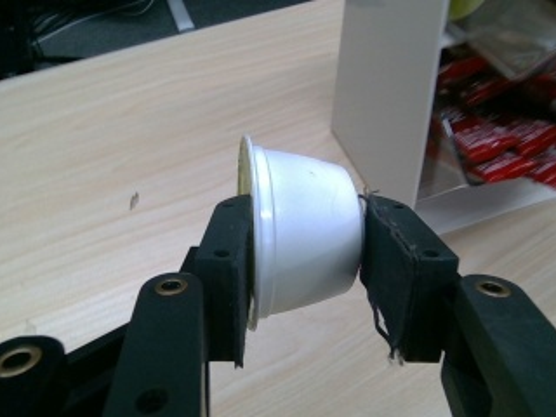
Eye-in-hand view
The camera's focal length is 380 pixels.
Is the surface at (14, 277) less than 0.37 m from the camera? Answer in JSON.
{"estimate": true}

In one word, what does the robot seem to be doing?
Grasping

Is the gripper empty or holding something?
The gripper is holding something.

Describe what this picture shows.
A black gripper holds a small white cup-shaped pod above a light wooden table, next to a white organizer with red packets inside.

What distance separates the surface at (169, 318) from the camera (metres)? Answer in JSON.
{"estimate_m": 0.061}

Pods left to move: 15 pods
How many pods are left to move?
15 pods

